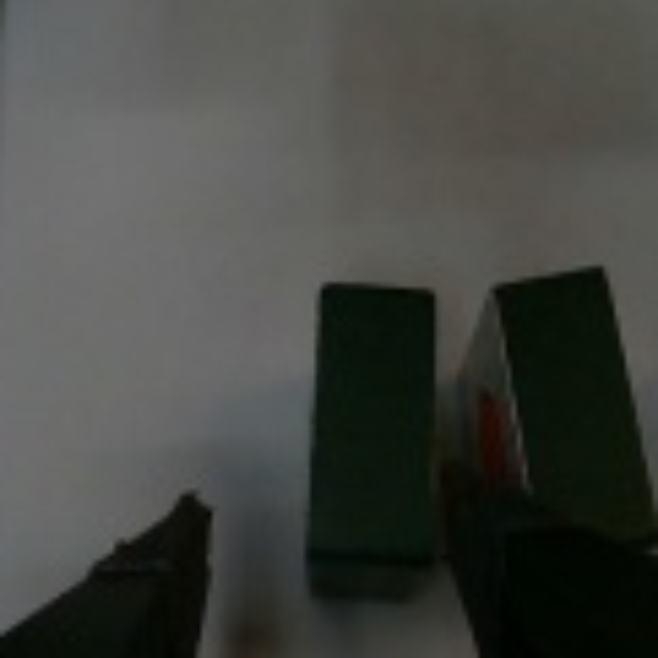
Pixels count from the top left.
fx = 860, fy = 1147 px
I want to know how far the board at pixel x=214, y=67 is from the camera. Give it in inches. 7.9
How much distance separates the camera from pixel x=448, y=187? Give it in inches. 7.6
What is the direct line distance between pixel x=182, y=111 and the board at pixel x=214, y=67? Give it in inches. 0.4
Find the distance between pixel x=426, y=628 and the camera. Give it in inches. 6.7
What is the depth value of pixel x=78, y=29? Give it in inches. 8.0
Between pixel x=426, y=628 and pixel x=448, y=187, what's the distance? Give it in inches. 2.9
